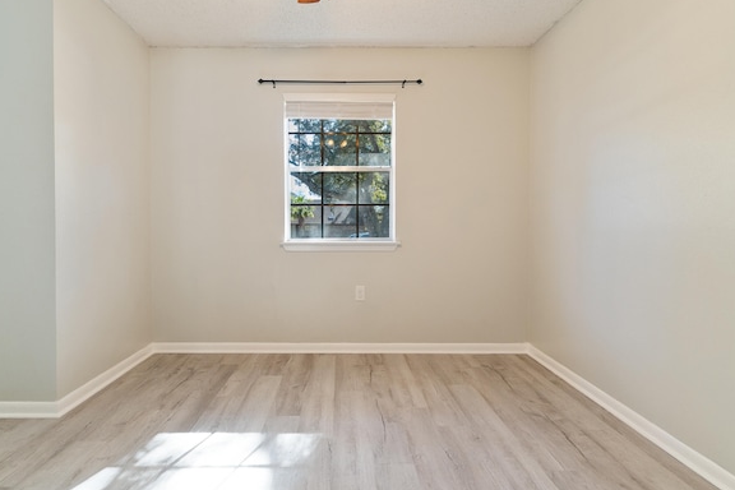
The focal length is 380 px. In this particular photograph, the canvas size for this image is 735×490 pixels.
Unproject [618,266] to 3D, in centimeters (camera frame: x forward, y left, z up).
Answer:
(229, -144, -12)

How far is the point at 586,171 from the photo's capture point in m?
2.57

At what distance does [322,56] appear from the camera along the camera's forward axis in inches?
124

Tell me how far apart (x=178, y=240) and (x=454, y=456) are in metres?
2.63

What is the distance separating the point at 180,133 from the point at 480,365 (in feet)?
10.1

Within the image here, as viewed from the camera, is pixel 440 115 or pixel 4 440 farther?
pixel 440 115

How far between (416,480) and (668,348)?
54.3 inches

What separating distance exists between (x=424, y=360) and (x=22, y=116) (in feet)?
10.1

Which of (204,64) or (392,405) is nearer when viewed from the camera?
(392,405)

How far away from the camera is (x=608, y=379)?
2379mm

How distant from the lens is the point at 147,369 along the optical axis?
2852 mm

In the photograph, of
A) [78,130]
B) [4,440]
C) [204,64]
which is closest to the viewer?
[4,440]

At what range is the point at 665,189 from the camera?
1.96m

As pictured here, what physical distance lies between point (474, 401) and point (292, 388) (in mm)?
1160

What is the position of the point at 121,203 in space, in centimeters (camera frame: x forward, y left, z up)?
(278, 183, 31)

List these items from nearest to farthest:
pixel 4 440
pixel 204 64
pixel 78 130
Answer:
pixel 4 440 < pixel 78 130 < pixel 204 64

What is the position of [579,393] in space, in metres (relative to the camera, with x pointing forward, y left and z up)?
(2.57, -1.36, -0.96)

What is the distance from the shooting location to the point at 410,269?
3296 millimetres

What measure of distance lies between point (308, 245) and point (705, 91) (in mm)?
2581

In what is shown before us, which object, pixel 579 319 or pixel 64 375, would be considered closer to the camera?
pixel 64 375

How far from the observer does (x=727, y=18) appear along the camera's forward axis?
1636mm

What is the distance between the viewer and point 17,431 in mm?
1963

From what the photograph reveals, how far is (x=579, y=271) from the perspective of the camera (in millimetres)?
2654
